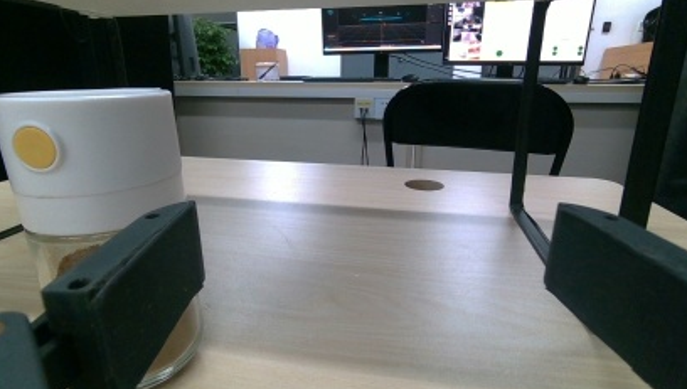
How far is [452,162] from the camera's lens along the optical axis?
1.48 meters

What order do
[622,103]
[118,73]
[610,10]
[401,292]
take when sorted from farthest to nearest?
[610,10]
[622,103]
[118,73]
[401,292]

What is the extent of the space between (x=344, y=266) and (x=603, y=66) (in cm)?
209.4

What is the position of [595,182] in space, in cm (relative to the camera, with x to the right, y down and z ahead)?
(33.9, -1.6, 49.3)

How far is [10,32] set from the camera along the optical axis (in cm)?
116.7

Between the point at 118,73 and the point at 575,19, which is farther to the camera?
the point at 575,19

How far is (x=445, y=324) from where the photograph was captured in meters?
0.21

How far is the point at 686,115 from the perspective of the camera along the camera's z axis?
1.06 metres

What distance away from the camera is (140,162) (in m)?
0.13

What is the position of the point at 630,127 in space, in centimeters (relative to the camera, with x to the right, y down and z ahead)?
(109.0, -25.6, 138.6)

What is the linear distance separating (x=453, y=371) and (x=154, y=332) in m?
0.15

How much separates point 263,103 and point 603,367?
159.1cm

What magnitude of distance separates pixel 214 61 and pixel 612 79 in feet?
12.68

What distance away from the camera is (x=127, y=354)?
61 mm

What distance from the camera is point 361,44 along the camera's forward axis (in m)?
1.80

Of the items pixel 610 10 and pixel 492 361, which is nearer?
pixel 492 361

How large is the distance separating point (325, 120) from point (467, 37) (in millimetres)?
743

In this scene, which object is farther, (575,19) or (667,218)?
(575,19)

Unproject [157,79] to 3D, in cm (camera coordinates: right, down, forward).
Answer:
(-70.0, -43.1, 135.4)

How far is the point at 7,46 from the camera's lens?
1158 millimetres

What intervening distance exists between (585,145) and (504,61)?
0.51m

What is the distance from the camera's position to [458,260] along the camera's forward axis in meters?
0.28

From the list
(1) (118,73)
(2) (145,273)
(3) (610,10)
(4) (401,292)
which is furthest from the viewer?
(3) (610,10)
